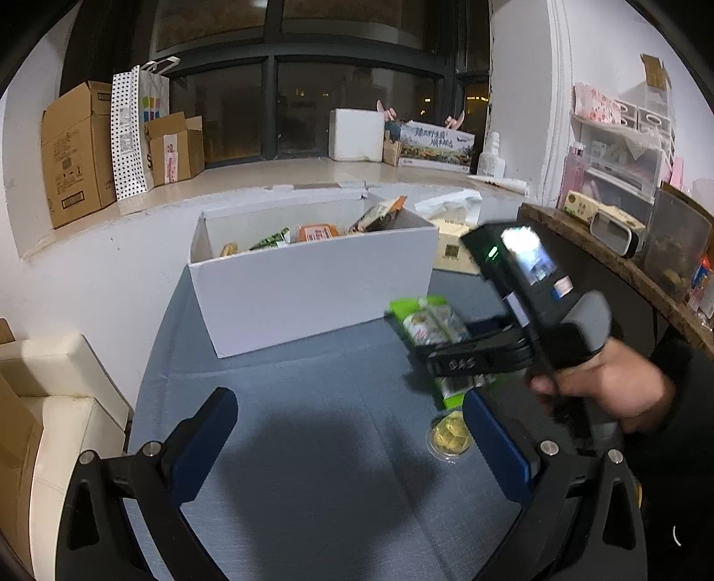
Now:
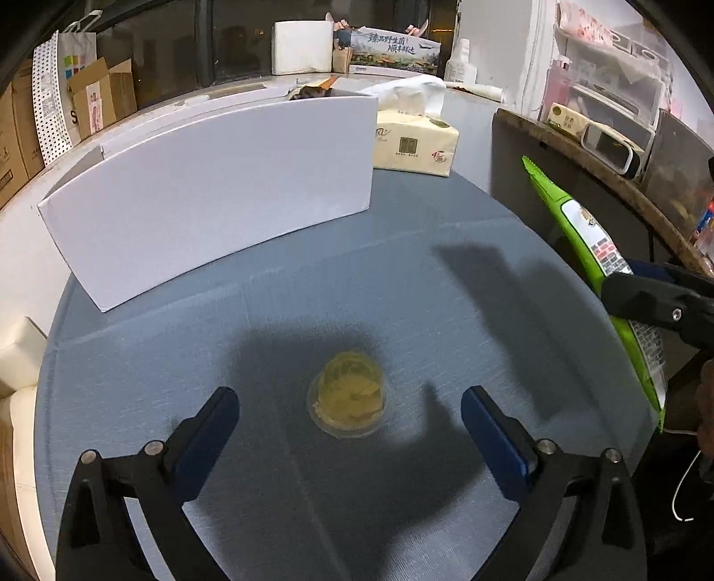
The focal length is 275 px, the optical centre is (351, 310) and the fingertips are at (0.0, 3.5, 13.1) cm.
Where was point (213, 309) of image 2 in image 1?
[323, 370]
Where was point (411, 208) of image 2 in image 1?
[453, 305]
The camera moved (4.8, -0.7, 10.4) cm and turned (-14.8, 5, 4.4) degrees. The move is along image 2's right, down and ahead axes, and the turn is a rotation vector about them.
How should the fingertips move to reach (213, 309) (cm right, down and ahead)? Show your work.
Same point in image 1: (323, 370)
Lens distortion: too large to triangulate
Estimated depth ~ 18.2 cm
Right of the camera ~ -10.0 cm
Down from the camera ~ 0.0 cm
Offset = (right, down, depth) - fingertips = (-10.0, 0.0, 18.2) - (0.0, 3.5, 13.1) = (-10.0, -3.5, 5.1) cm
Is that point where the fingertips would close? no
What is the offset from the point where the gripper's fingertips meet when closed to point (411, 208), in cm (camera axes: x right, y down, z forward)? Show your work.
Same point in image 1: (453, 305)
Lens distortion: too large to triangulate
Estimated depth ~ 28.1 cm
Right of the camera ~ 6.5 cm
Down from the camera ~ -11.1 cm
Offset = (right, down, depth) - fingertips = (6.5, -11.1, 28.1) - (0.0, 3.5, 13.1) = (6.5, -14.6, 15.0) cm
Is that point where the fingertips would close? no
